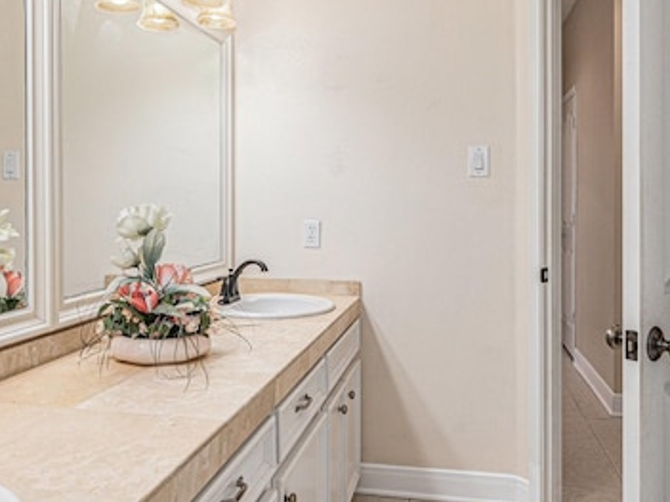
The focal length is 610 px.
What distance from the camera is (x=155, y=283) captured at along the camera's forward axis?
4.80 ft

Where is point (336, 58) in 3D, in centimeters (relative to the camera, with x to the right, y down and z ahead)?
(1, -82, 259)

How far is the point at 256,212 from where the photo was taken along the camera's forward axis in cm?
271

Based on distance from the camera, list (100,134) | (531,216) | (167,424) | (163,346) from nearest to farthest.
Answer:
(167,424), (163,346), (100,134), (531,216)

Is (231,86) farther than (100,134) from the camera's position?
Yes

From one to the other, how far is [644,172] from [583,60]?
10.8ft

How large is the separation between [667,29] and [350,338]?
1528mm

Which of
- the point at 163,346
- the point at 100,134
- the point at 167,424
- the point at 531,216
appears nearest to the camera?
the point at 167,424

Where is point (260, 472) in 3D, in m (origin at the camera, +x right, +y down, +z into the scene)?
(-0.15, 0.45, 1.29)

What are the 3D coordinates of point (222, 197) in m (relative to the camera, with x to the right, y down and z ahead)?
(-0.48, -0.23, 2.61)

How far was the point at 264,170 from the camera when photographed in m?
2.69

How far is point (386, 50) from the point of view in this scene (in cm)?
254

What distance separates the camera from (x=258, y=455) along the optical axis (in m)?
1.27

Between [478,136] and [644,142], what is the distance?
1.31 meters

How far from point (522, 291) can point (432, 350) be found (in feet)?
1.46

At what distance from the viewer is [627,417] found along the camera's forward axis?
1263mm

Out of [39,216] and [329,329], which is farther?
[329,329]

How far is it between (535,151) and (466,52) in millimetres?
509

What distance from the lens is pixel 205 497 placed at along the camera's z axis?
1.00 meters

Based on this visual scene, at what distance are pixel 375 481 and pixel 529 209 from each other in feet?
4.30

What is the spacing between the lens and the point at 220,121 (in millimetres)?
2580

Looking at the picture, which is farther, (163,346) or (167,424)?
(163,346)

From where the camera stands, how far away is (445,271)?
8.32 ft
